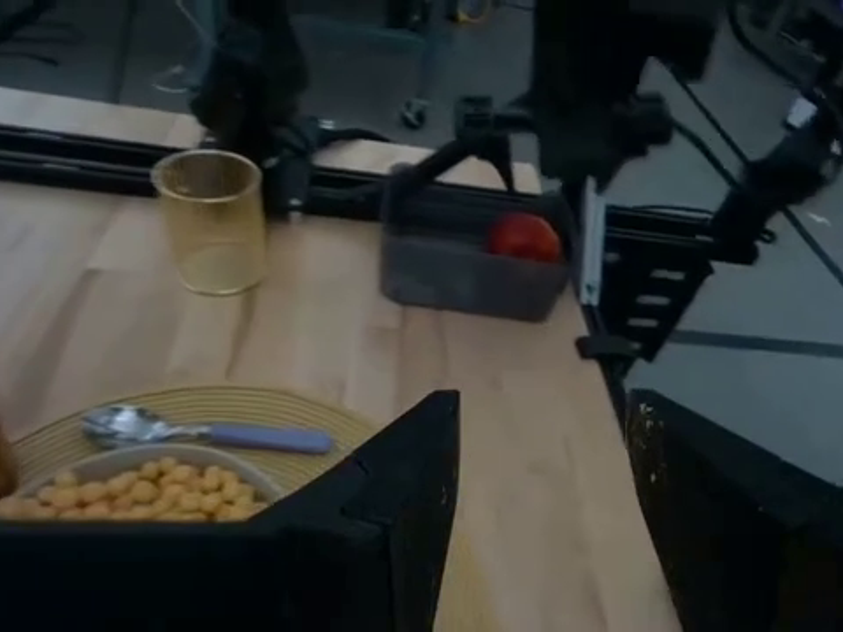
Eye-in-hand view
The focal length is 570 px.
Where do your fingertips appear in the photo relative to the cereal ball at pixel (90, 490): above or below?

above

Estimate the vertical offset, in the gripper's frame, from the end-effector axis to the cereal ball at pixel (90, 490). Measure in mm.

down by 135 mm

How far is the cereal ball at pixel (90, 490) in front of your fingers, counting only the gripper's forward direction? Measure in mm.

159 mm

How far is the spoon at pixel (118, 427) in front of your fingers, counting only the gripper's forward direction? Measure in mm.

241 mm

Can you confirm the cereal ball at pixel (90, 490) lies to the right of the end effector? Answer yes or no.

no

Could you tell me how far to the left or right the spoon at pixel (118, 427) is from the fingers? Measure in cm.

left by 27 cm

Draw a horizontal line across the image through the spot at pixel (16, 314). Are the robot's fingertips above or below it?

below

